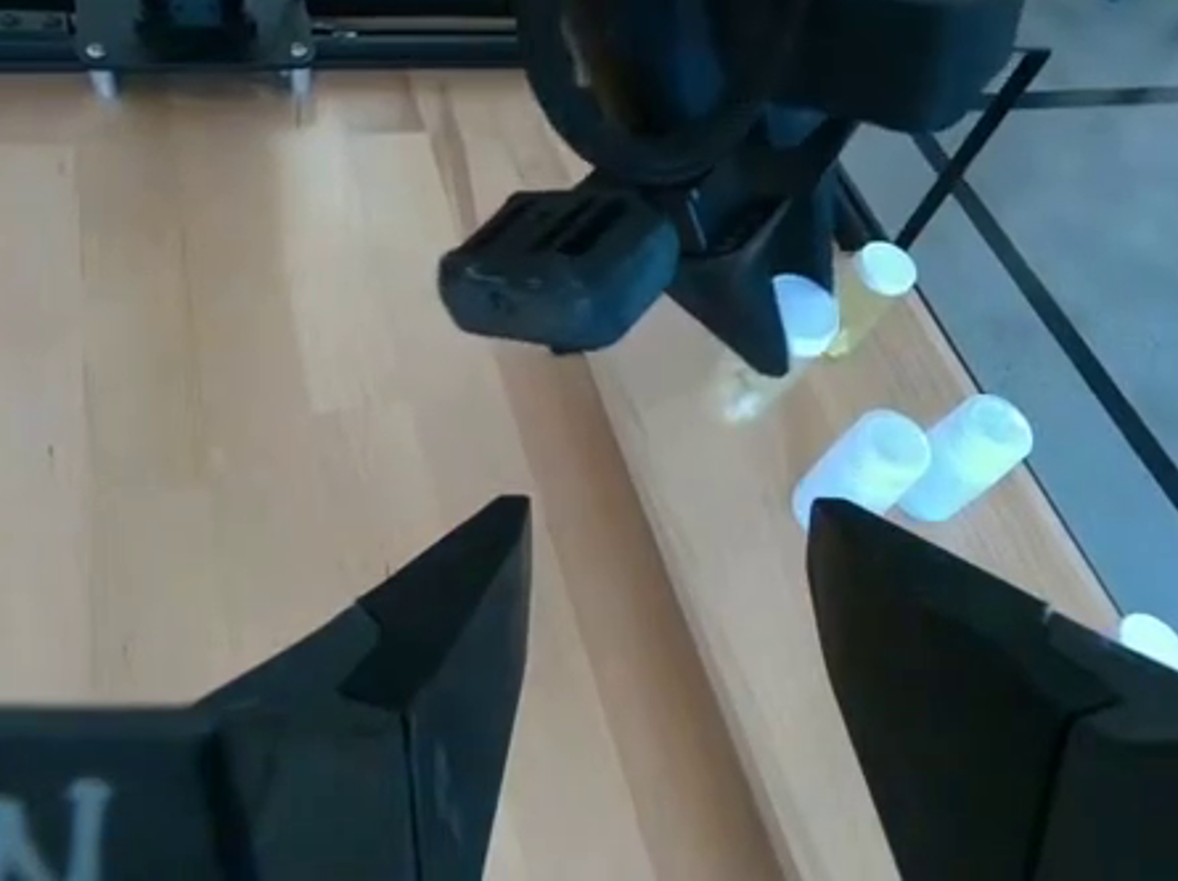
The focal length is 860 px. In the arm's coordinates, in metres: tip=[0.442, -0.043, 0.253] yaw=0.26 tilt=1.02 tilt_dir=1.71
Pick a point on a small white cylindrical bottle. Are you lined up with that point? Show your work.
Small white cylindrical bottle: at (986, 435)
Spot straight below the gripper: (475, 870)
Gap right in the picture: about 0.185 m
Gap up in the picture: about 0.147 m
Picture right, in the arm's axes = (cos(yaw), sin(yaw)) = (cos(0.26), sin(0.26)) = (0.966, 0.257)
Picture up, in the arm's axes = (-sin(yaw), cos(yaw)) = (-0.257, 0.966)
Move = gap right * picture right + gap up * picture up = 0.185 * (0.966, 0.257) + 0.147 * (-0.257, 0.966) = (0.141, 0.190) m
New position = tip + move = (0.442, -0.043) + (0.141, 0.190) = (0.583, 0.147) m
Length of the move = sqrt(0.141^2 + 0.190^2) = 0.237 m
Lined up (within 0.02 m)? 0.237 >= 0.02, so no
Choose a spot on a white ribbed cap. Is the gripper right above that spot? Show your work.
White ribbed cap: at (808, 308)
Spot straight below the gripper: (475, 870)
Gap right in the picture: about 0.083 m
Gap up in the picture: about 0.146 m
Picture right, in the arm's axes = (cos(yaw), sin(yaw)) = (cos(0.26), sin(0.26)) = (0.966, 0.257)
Picture up, in the arm's axes = (-sin(yaw), cos(yaw)) = (-0.257, 0.966)
Move = gap right * picture right + gap up * picture up = 0.083 * (0.966, 0.257) + 0.146 * (-0.257, 0.966) = (0.043, 0.162) m
New position = tip + move = (0.442, -0.043) + (0.043, 0.162) = (0.485, 0.119) m
Length of the move = sqrt(0.043^2 + 0.162^2) = 0.168 m
Lined up (within 0.02 m)? 0.168 >= 0.02, so no
